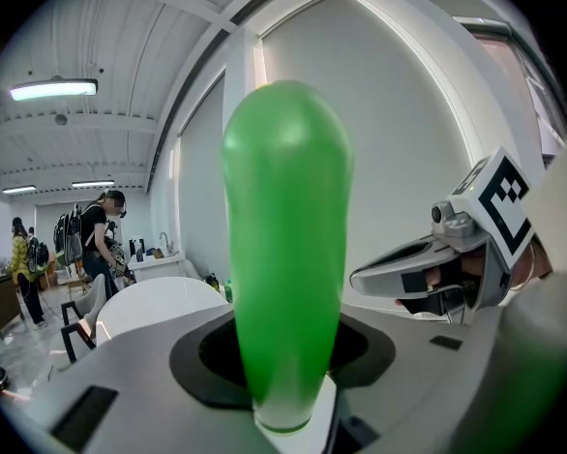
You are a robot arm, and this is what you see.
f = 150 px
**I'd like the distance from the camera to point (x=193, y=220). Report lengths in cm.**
About 145.4 cm.

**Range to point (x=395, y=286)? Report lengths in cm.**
About 10.7 cm.

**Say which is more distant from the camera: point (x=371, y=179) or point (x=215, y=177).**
Point (x=215, y=177).

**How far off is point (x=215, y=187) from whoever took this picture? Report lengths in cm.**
About 111.7 cm.

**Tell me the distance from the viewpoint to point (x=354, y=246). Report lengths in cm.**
About 50.4 cm.

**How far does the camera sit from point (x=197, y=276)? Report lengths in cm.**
About 120.4 cm.

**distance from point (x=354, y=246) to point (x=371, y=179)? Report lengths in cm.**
About 24.4 cm.

